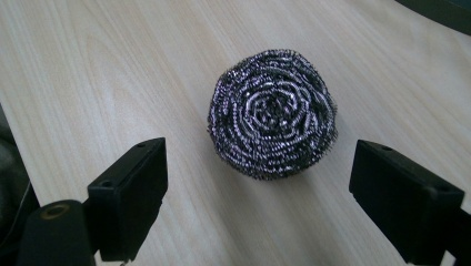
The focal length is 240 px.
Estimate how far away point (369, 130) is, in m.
0.136
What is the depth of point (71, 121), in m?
0.147
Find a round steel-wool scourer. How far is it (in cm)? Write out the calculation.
Pixel: (271, 113)
Opposite edges: (242, 60), (298, 172)
Size in the image = sqrt((298 - 242)^2 + (172 - 60)^2) = 125 px
True size: about 5.6 cm
Depth = focal length * true size / size in the image = 240 * 5.6 / 125 = 10.8 cm
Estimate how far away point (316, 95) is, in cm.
10.1
